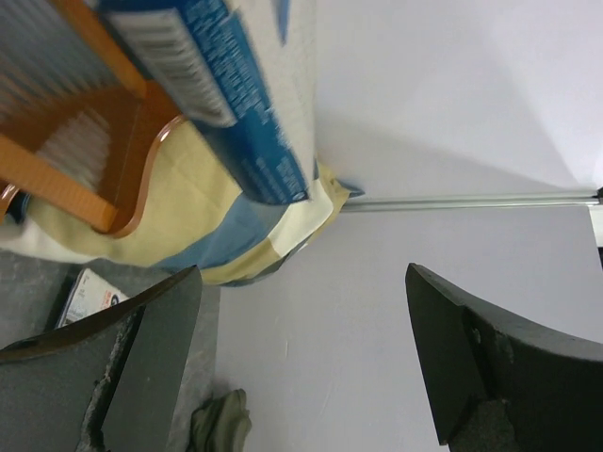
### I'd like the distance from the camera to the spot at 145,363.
98 mm

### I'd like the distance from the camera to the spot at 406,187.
907 mm

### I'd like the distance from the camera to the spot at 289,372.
894 mm

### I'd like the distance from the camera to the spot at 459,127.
649 mm

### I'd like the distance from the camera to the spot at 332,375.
883 mm

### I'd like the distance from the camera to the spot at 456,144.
703 mm

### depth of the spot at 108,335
81 mm

